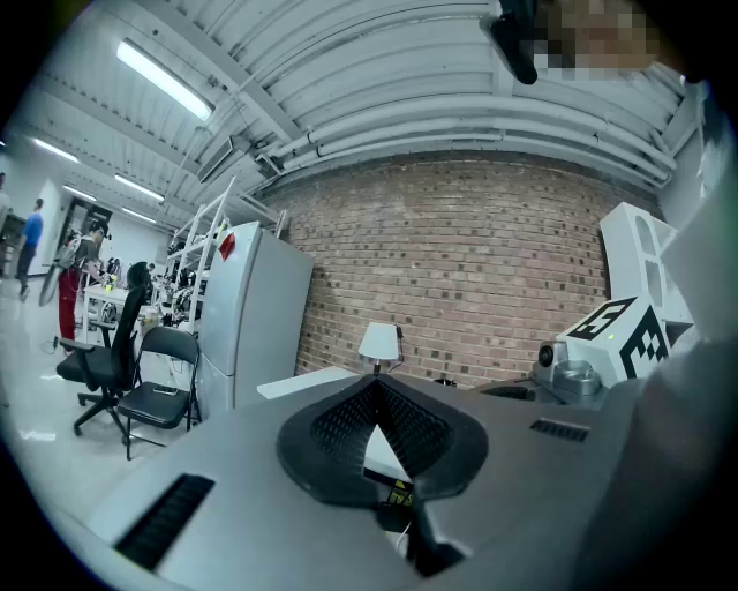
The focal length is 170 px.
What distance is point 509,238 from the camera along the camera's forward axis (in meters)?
0.881

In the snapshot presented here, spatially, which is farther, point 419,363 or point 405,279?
point 405,279

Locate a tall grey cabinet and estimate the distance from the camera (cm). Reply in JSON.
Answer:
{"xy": [248, 319], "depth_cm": 84.4}

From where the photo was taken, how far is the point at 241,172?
1645 millimetres

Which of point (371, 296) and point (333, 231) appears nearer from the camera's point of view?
point (371, 296)

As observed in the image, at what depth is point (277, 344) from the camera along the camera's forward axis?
1.046 metres

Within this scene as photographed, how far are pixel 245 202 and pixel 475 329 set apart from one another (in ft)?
6.443

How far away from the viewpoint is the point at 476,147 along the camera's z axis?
1054mm

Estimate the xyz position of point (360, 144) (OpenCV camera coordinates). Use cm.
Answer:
(-7.2, -129.8, 126.0)

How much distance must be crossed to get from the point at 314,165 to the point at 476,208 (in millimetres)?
1801

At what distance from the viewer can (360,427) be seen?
3.13 inches

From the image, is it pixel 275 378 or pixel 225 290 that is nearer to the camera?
pixel 225 290

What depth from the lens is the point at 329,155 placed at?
1358mm

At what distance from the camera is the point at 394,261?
3.731ft

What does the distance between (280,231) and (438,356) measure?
1.730 meters

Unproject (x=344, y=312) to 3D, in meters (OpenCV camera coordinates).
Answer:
(-0.171, 0.136, 1.213)

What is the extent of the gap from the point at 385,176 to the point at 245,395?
1.877m

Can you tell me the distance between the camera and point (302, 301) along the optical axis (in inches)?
48.93
